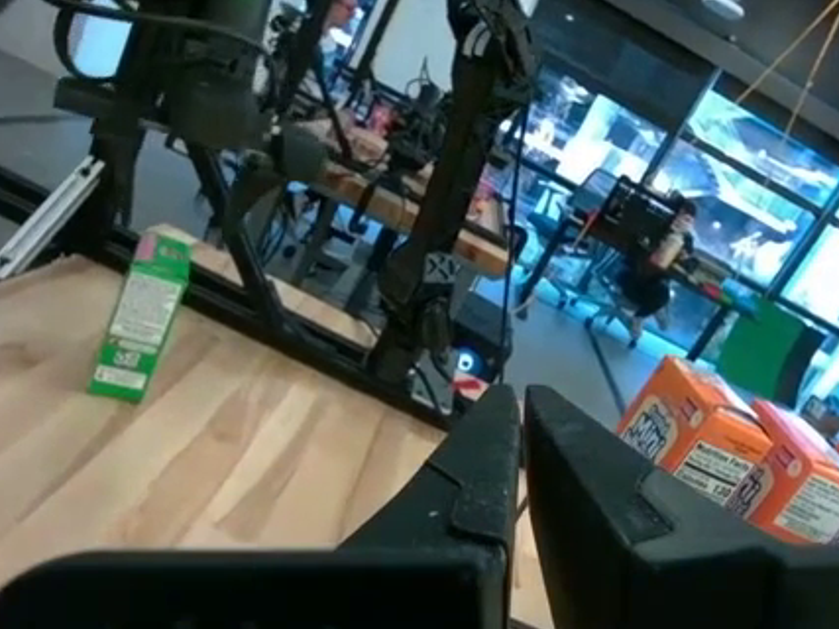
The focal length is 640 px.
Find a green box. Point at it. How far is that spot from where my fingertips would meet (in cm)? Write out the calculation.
Where the fingertips would meet: at (534, 418), depth ≈ 10.9 cm
Green box: at (150, 297), depth ≈ 49.0 cm
Forward = object depth - fingertip depth = 49.0 - 10.9 = 38.1 cm
Right of the fingertips ≈ -25.8 cm
Down from the fingertips ≈ -2.7 cm
Straight-line distance = √(forward² + right² + down²) = √(38.1² + (-25.8)² + (-2.7)²) = 46.1 cm
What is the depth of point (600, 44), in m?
4.452
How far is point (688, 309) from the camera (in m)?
4.699
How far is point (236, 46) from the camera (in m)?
0.447
